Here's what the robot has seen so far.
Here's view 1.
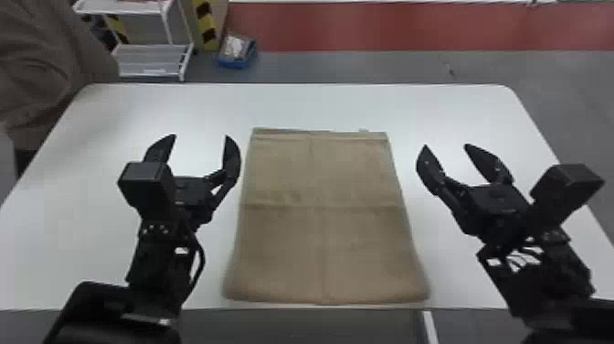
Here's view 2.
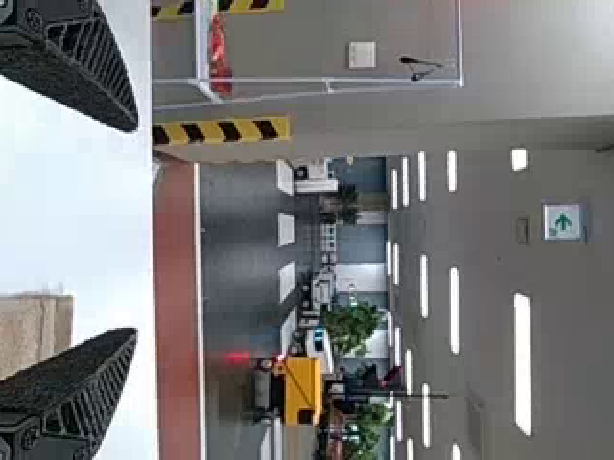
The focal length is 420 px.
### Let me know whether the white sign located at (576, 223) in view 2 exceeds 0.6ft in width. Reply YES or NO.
YES

